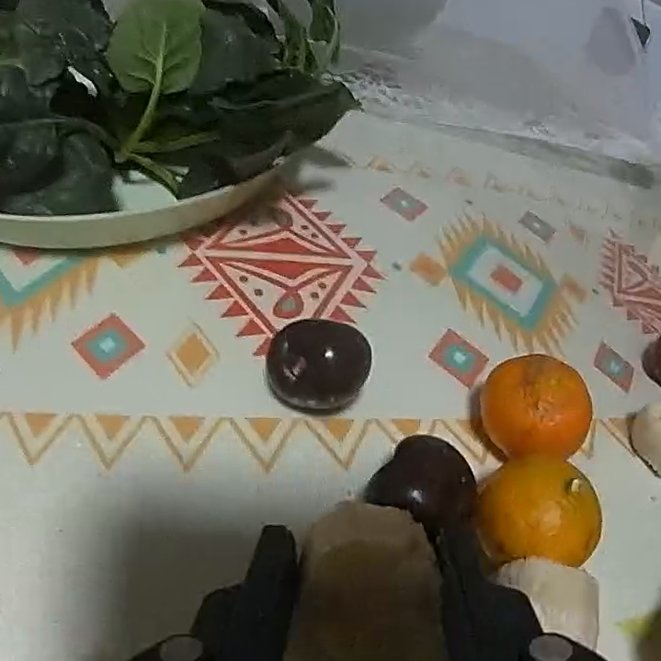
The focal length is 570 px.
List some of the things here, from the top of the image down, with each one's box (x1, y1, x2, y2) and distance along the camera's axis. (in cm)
green leafy vegetable: [188, 8, 278, 94]; 15.9 cm
green leafy vegetable: [154, 72, 357, 197]; 16.7 cm
orange tangerine: [478, 354, 593, 460]; 14.8 cm
orange tangerine: [476, 455, 602, 568]; 12.3 cm

